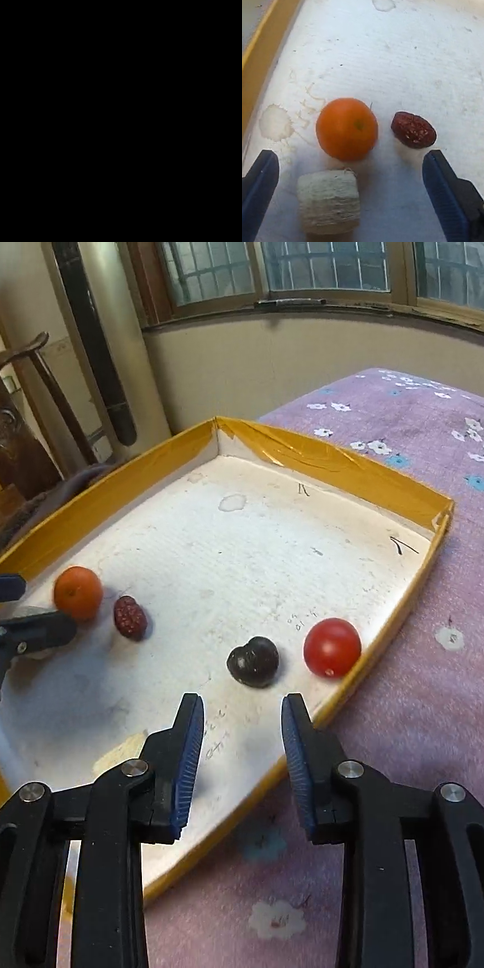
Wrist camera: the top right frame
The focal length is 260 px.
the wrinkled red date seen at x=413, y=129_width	20 millimeters
